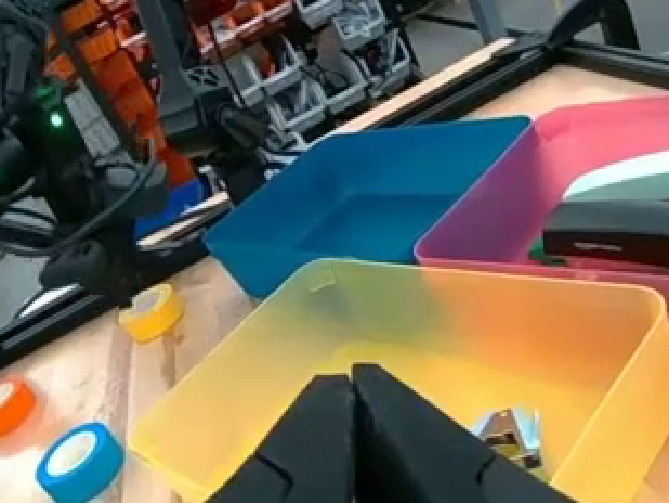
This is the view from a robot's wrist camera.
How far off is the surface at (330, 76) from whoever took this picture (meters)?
2.405m
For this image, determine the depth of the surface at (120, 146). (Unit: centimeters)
269.1cm
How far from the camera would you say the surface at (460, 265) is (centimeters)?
41.2cm
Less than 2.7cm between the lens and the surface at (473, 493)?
No
